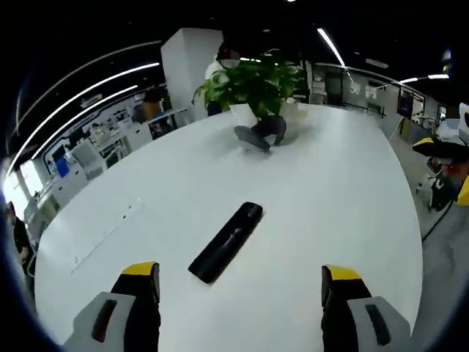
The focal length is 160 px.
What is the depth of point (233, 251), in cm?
21.1
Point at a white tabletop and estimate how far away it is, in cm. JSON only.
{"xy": [330, 213], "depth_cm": 24.2}
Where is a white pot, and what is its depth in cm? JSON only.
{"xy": [245, 114], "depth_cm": 50.4}
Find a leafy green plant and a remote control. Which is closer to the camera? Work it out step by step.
Leafy green plant: pixel (253, 78), depth ≈ 39.0 cm
Remote control: pixel (226, 241), depth ≈ 21.7 cm
Depths: 21.7 < 39.0
Closer: remote control
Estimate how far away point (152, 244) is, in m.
0.234
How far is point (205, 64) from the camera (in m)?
2.118
